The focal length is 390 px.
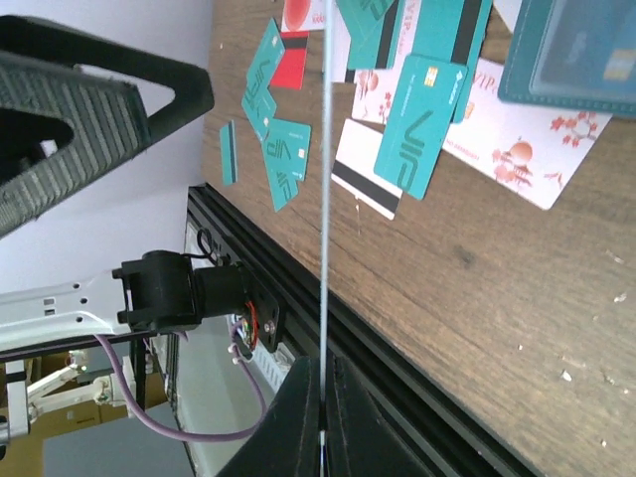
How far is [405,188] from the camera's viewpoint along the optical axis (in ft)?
0.892

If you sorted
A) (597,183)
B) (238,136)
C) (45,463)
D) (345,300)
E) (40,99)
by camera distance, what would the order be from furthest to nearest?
1. (45,463)
2. (238,136)
3. (345,300)
4. (597,183)
5. (40,99)

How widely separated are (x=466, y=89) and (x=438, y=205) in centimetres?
7.1

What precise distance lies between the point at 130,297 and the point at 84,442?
12.805 ft

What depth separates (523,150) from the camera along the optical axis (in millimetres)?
202

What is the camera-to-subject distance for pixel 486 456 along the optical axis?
0.234 metres

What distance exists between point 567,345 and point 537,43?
142mm

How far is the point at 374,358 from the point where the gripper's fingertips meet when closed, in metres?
0.235

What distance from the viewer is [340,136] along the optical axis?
1.087 feet

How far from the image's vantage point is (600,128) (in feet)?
0.565

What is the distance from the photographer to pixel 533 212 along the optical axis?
0.656 feet

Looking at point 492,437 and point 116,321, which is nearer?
point 492,437

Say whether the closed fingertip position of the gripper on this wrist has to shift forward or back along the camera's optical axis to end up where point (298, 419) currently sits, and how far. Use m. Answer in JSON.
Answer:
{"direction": "back", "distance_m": 0.032}

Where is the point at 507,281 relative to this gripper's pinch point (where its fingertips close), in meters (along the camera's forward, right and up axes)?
(0.119, 0.105, 0.010)

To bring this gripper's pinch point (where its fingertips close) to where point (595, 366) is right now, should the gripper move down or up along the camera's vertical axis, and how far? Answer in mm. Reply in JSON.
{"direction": "down", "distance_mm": 25}

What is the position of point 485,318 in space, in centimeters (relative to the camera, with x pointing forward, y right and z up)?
(22.6, 9.9, -4.7)

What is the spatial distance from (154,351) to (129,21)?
0.854m

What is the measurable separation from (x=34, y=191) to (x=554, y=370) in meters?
0.229

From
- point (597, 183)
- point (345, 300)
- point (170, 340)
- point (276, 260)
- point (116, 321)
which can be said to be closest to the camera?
point (597, 183)

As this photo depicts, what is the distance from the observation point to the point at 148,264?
0.421 m

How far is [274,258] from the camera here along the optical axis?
0.459 meters

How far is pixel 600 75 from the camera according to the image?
0.512ft

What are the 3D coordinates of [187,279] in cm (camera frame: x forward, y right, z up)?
(44.1, -14.7, -4.7)

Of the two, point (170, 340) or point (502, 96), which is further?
point (170, 340)

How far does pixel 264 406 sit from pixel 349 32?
1.370 feet

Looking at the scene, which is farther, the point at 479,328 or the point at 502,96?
the point at 479,328

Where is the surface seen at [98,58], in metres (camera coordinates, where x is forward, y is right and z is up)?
(0.143, -0.081, 0.067)
